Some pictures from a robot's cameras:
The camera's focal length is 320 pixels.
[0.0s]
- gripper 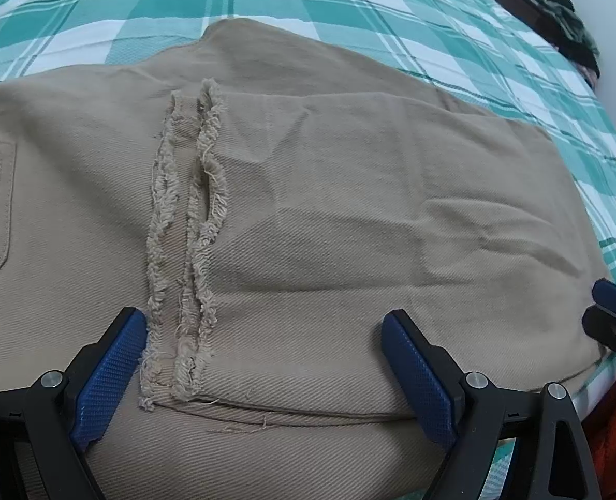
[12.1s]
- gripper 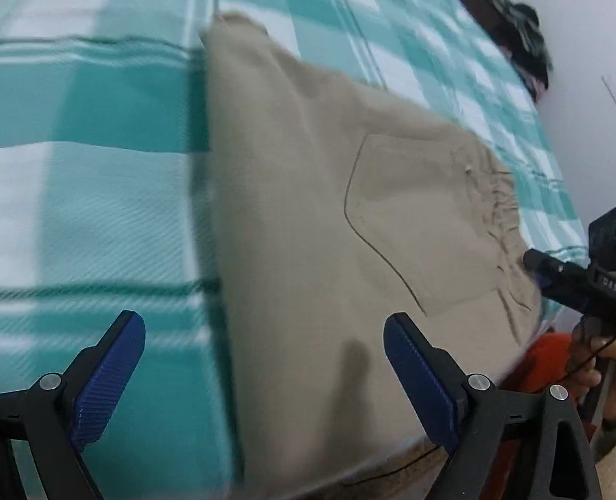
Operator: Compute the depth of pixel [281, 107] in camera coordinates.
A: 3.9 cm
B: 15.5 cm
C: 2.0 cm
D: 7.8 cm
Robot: B
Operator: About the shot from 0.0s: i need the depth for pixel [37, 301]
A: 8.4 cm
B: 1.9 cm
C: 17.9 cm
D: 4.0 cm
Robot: A
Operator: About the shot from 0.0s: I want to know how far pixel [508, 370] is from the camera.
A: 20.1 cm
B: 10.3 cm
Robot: B
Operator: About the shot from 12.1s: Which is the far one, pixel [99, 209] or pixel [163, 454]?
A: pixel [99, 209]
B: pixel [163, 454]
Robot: A
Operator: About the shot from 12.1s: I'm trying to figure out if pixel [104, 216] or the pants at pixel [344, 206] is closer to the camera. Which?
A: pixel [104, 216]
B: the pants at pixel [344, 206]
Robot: A
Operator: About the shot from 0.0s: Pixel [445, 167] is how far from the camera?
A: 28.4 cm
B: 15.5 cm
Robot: B
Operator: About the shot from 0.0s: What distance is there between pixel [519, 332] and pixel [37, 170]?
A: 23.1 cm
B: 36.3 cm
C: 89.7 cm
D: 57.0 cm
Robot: A
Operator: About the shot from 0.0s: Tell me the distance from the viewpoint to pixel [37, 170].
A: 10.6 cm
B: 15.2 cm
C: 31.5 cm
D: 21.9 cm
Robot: A
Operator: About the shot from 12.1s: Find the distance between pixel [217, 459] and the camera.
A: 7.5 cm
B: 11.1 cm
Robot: B
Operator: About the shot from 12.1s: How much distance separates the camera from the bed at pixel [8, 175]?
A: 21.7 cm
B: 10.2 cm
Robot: B
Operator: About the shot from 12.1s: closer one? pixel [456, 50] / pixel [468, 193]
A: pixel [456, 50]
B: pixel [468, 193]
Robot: B
